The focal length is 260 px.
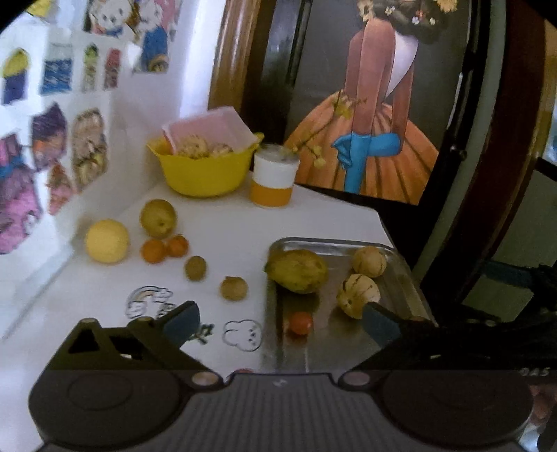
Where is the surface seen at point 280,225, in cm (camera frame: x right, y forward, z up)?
(-0.1, 43.6, 2.6)

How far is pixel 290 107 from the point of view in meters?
0.710

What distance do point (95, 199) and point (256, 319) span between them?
277 millimetres

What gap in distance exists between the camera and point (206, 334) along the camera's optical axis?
236 millimetres

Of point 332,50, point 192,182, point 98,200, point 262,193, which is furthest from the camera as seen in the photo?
point 332,50

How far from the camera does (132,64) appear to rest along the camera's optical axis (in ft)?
0.914

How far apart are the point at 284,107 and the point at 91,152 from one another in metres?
0.596

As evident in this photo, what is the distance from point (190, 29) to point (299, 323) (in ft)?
1.982

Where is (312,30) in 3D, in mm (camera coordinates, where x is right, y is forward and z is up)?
(94, 568, 622)

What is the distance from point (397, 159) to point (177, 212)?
0.767 metres

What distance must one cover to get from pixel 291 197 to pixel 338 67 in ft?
1.556

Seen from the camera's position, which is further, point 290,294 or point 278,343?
point 290,294

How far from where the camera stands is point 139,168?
0.409 m

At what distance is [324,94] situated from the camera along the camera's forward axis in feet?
2.263

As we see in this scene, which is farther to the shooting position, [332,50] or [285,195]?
[332,50]

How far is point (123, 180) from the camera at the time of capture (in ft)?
1.190

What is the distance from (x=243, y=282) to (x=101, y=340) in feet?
0.688

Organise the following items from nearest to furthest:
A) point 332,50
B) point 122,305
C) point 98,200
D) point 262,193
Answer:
point 122,305
point 98,200
point 262,193
point 332,50

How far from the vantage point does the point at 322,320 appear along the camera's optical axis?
10.86 inches

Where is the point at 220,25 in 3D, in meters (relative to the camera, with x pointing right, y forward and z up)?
(-0.130, 0.399, 0.467)

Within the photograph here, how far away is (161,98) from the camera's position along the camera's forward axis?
410 mm

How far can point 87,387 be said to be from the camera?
4.2cm

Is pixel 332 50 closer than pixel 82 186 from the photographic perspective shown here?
No
